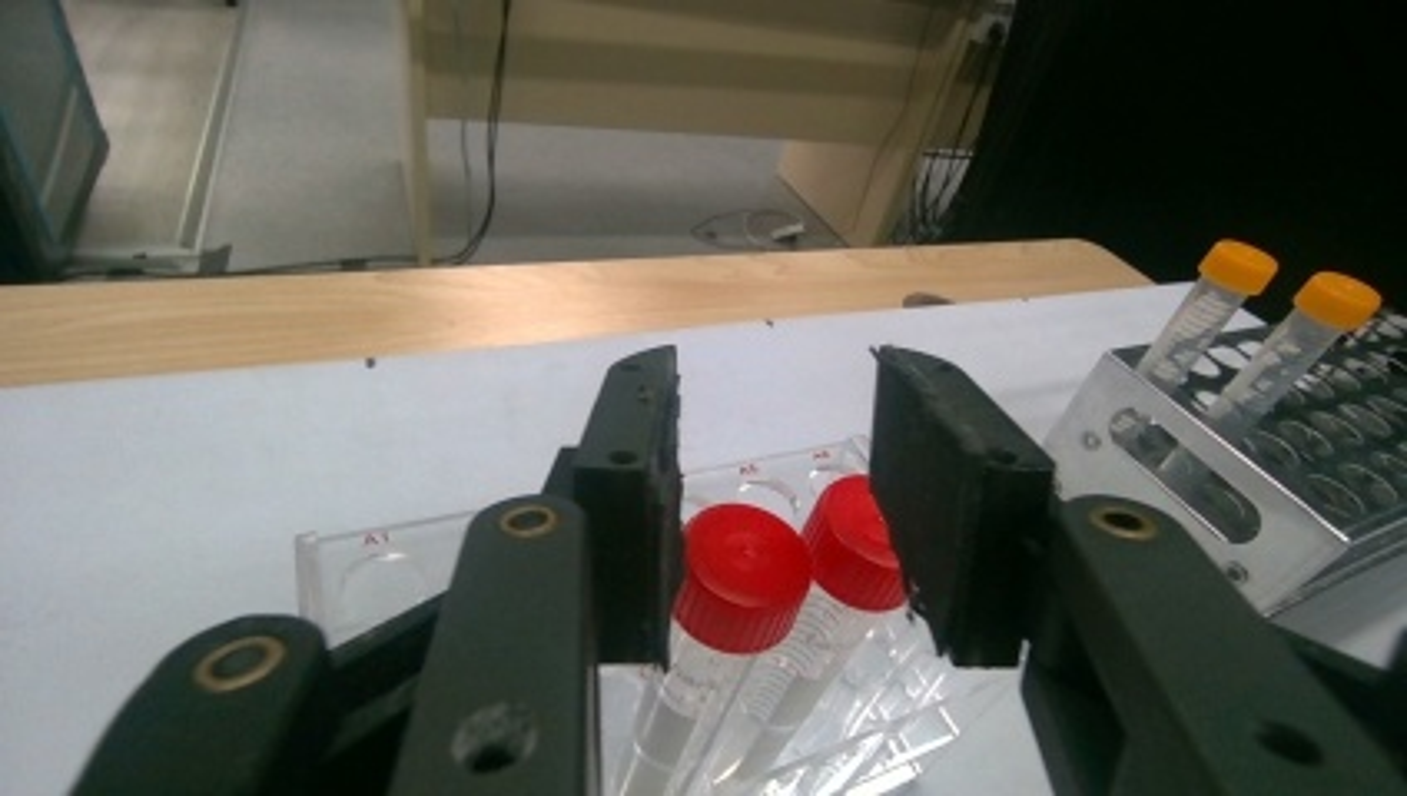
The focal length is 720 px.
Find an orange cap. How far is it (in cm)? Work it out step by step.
Location: (1335, 300)
Endpoints: (1325, 325), (1349, 277)
Span in the image = sqrt((1349 - 1325)**2 + (325 - 277)**2) = 54 px
True span ~ 1.9 cm
Depth = focal length * true span / span in the image = 720 * 1.9 / 54 = 25.3 cm
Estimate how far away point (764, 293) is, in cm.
45.8
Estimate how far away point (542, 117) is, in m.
1.428
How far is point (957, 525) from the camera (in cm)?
7.8
